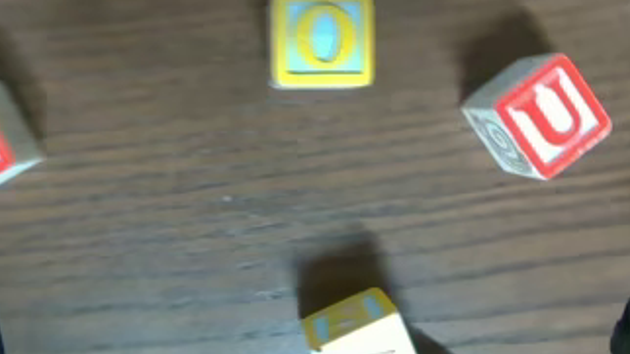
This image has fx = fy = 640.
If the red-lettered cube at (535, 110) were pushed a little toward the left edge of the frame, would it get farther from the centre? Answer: No.
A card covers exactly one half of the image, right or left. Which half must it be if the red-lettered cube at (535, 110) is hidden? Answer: Right.
